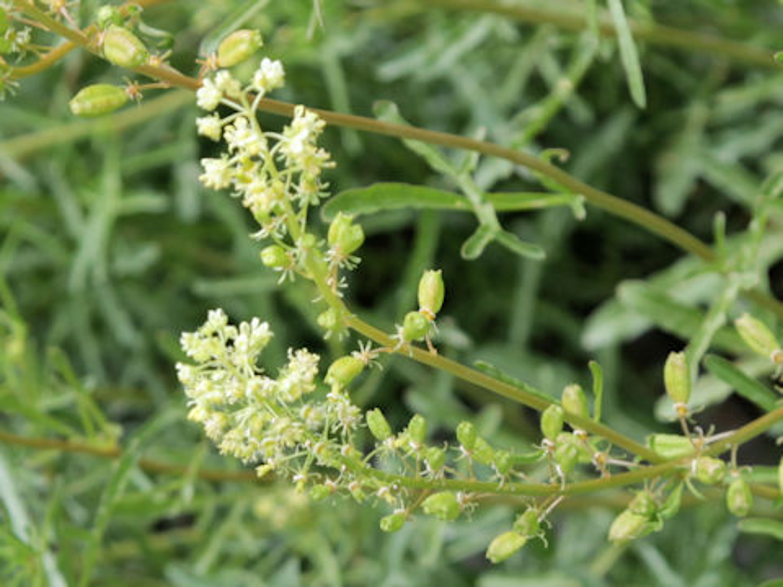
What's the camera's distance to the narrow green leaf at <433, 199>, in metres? Around 0.303 m.
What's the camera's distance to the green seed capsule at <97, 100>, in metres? Around 0.244 m.
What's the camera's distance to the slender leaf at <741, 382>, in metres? Around 0.283 m.
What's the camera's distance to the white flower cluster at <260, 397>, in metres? Around 0.224 m.
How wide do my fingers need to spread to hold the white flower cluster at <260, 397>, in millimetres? 20 mm
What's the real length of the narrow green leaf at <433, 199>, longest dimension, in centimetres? 5.2 cm or so.
